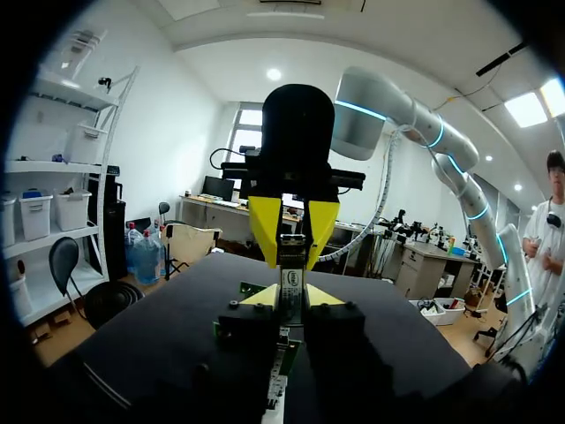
point-to-point distance point x=424, y=281–the optical module @ x=291, y=278:
2.1 m
range point x=379, y=70 to point x=157, y=204:
3.2 m
which farther the optical module @ x=291, y=278 vs point x=425, y=220:
point x=425, y=220
